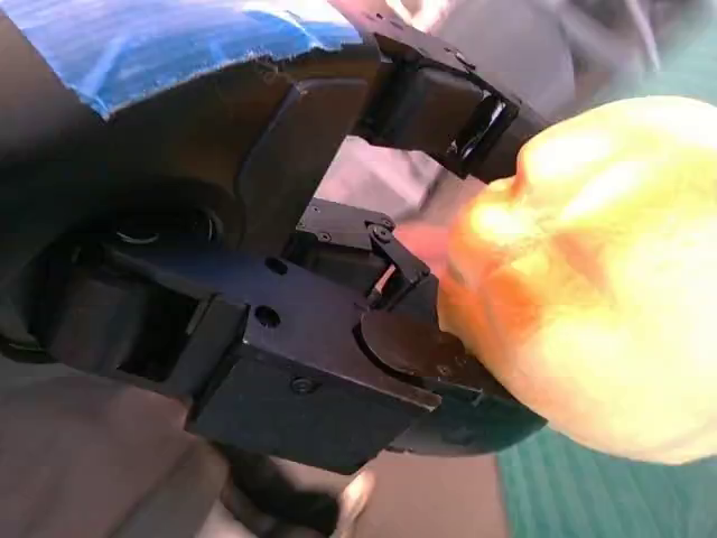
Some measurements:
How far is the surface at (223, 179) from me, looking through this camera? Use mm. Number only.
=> 67
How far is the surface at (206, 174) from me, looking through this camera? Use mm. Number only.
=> 65
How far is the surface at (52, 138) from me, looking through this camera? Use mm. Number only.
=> 49
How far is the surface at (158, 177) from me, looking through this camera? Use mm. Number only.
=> 60
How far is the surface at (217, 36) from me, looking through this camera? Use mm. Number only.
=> 57
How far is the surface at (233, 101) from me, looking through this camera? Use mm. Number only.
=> 60
